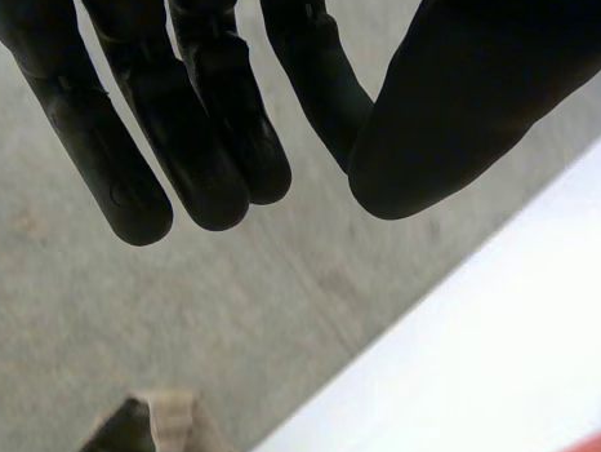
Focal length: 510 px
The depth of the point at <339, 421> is 23.4 inches.
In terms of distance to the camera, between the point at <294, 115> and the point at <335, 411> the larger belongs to the point at <294, 115>.
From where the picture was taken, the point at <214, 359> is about 26.0 inches away.
